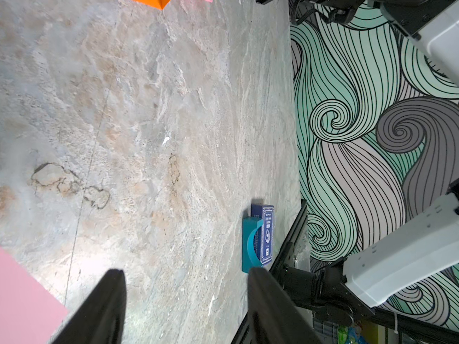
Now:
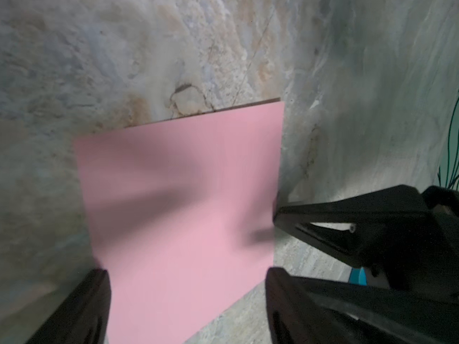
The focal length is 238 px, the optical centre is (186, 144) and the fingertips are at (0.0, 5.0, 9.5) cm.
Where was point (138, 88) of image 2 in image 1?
[0, 180]
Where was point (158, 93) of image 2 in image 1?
[19, 178]
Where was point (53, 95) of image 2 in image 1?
out of view
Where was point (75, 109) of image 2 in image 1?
out of view
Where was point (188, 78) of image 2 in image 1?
[44, 159]
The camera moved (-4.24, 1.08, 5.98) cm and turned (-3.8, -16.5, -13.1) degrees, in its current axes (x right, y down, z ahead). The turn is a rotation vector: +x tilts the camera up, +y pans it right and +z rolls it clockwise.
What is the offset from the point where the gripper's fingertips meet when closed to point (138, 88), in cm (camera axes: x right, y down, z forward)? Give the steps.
Same point in image 1: (0, 180)
Lens distortion: small
Corrected for the turn = (0, 180) rotated by (3.8, 16.5, 13.1) degrees = (91, 131)
Shift in x = 91 - 138 = -47 px
Pixels from centre = 91 - 186 = -95 px
Depth = (focal length * move right - pixels from centre * move ahead) / shift = (238 * (-4.24) - (-95) * 5.98) / (-47) = (-1009.12 - (-568.1)) / (-47) = -441.02 / (-47) = 9.4 cm
Right of the camera = (x - centre x) * depth / focal length = (138 - 186) * 9.4 / 238 = -1.9 cm
Down from the camera = (y - centre y) * depth / focal length = (88 - 144) * 9.4 / 238 = -2.2 cm
From the fingertips = (right, down, depth) - fingertips = (-1.9, -2.2, 9.4) - (0.0, 5.0, 9.5) = (-1.9, -7.2, -0.1) cm
If I closed now, would that point be between the fingertips? no
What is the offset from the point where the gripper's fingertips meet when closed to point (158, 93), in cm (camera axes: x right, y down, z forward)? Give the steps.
Same point in image 1: (19, 178)
Lens distortion: small
Corrected for the turn = (19, 178) rotated by (3.8, 16.5, 13.1) degrees = (105, 132)
Shift in x = 105 - 158 = -53 px
Pixels from centre = 105 - 186 = -81 px
Depth = (focal length * move right - pixels from centre * move ahead) / shift = (238 * (-4.24) - (-81) * 5.98) / (-53) = (-1009.12 - (-484.38)) / (-53) = -524.74 / (-53) = 9.9 cm
Right of the camera = (x - centre x) * depth / focal length = (158 - 186) * 9.9 / 238 = -1.2 cm
Down from the camera = (y - centre y) * depth / focal length = (93 - 144) * 9.9 / 238 = -2.1 cm
From the fingertips = (right, down, depth) - fingertips = (-1.2, -2.1, 9.9) - (0.0, 5.0, 9.5) = (-1.2, -7.1, 0.4) cm
If I closed now, would that point be between the fingertips? no
